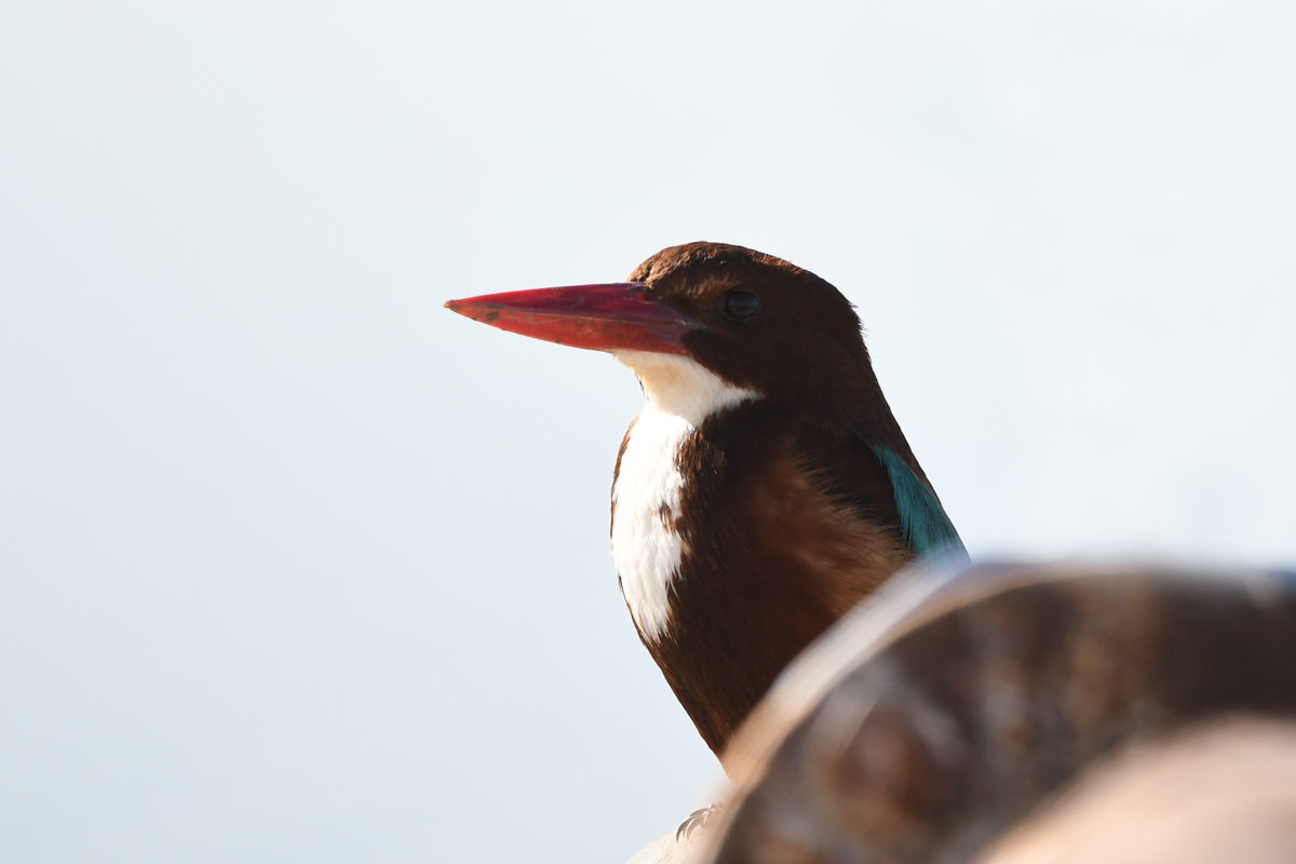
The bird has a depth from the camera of 44 cm.
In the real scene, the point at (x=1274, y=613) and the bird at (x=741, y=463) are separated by 23 cm, point to point.
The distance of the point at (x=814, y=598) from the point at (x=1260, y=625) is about 22 cm.
